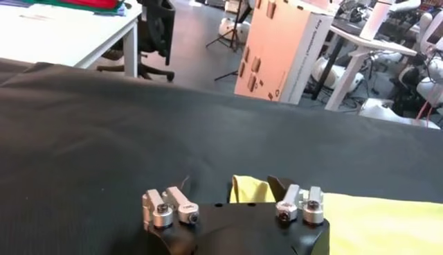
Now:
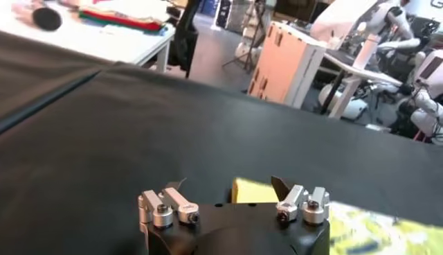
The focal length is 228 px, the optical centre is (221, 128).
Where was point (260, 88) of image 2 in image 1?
[253, 70]
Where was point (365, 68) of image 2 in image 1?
[374, 37]
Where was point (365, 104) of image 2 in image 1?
[362, 76]
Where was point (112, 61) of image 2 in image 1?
[28, 64]
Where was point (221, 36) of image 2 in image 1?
[202, 12]
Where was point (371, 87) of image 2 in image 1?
[372, 58]
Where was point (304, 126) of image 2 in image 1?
[347, 141]
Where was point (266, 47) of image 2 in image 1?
[256, 21]
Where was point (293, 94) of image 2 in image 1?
[295, 76]
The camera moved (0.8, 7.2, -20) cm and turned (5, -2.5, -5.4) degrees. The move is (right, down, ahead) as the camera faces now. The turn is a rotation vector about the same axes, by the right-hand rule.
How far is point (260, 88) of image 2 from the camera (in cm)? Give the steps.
Match in image 1: (253, 70)
Lens distortion: small
Corrected for the turn = (253, 70) rotated by (-5, 2.5, 5.4) degrees = (267, 94)
Parallax in x = 267 - 260 = 7 px, too small to triangulate
Estimated depth: about 167.0 cm
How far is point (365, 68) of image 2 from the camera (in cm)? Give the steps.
Match in image 1: (374, 37)
Lens distortion: small
Corrected for the turn = (374, 37) rotated by (-5, 2.5, 5.4) degrees = (391, 72)
Parallax in x = 391 - 365 = 26 px
Pixels from centre = 391 - 221 = 170 px
Depth = (focal length * move right - pixels from centre * move ahead) / parallax = (228 * 0.8 - 170 * (-20)) / 26 = (182.4 - (-3400)) / 26 = 3582.4 / 26 = 137.8 cm
